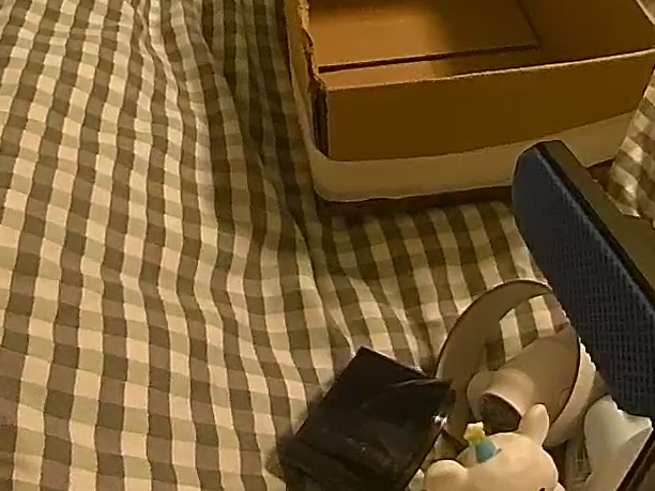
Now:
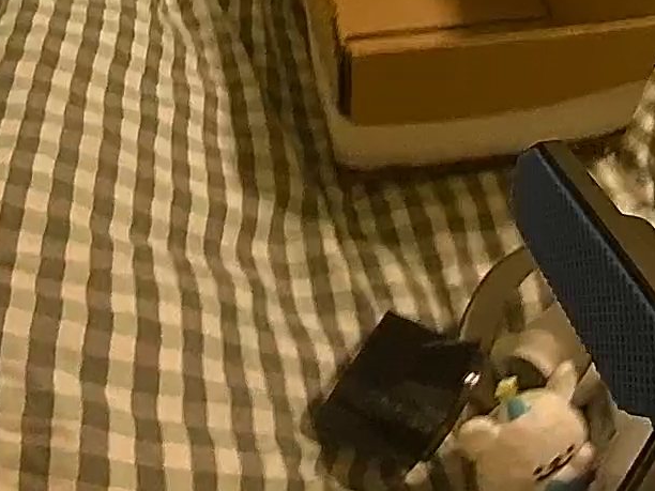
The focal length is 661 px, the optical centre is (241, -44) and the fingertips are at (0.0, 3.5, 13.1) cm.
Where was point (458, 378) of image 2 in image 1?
[427, 420]
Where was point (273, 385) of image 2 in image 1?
[241, 423]
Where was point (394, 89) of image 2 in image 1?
[370, 125]
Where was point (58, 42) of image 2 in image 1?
[35, 75]
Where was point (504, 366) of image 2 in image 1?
[479, 404]
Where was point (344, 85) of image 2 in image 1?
[319, 121]
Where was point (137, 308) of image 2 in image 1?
[104, 345]
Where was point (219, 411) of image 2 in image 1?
[185, 448]
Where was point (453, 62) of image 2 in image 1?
[431, 96]
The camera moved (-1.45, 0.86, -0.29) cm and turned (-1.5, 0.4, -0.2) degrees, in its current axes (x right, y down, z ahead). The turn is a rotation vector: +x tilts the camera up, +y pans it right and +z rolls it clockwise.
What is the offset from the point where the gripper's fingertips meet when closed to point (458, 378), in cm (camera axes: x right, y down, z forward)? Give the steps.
In image 1: (427, 420)
Lens distortion: too large to triangulate
Depth by eye ≈ 20.8 cm
Right of the camera ≈ 8.4 cm
Down from the camera ≈ 16.4 cm
From the fingertips = (right, down, depth) - fingertips = (8.4, 16.4, 20.8) - (0.0, 3.5, 13.1) = (8.4, 12.9, 7.7) cm
Would closing now pinch that exact spot? no
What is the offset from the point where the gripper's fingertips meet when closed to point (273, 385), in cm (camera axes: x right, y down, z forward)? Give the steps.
In image 1: (241, 423)
Lens distortion: too large to triangulate
Depth by eye ≈ 21.8 cm
Right of the camera ≈ 1.2 cm
Down from the camera ≈ 16.7 cm
From the fingertips = (right, down, depth) - fingertips = (1.2, 16.7, 21.8) - (0.0, 3.5, 13.1) = (1.2, 13.2, 8.7) cm
Would closing now pinch that exact spot? no
